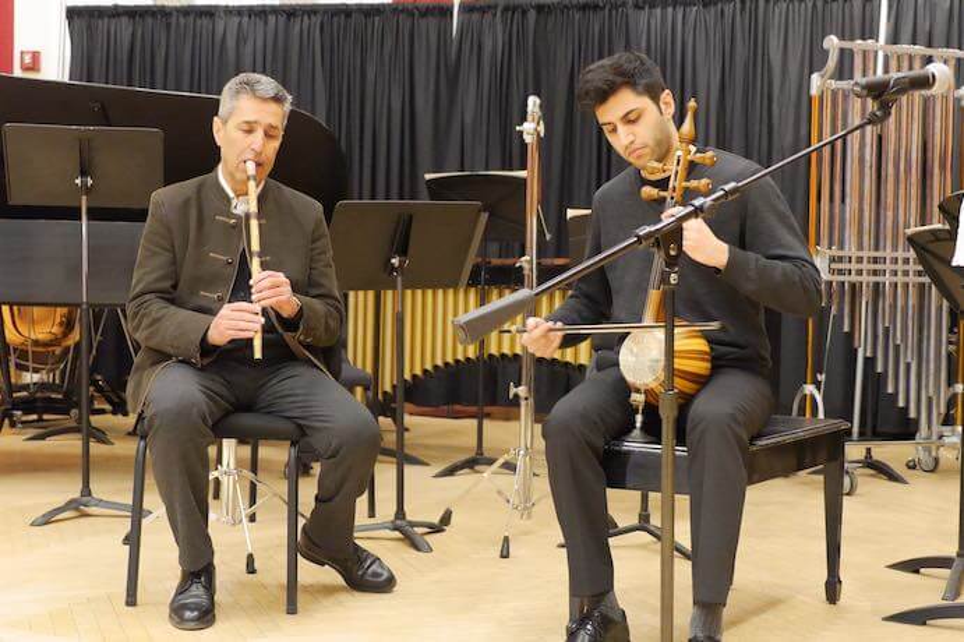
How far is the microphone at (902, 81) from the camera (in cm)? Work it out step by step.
Edges: (851, 86), (954, 76)
True size parallel to the image plane ≈ 22.8 cm
Size in pixels = √((954 - 851)² + (86 - 76)²) = 103 px
Focal length ≈ 1200 px
Distance from the camera = focal length · true size / size in pixels = 1200 · 22.8 / 103 = 265.6 cm
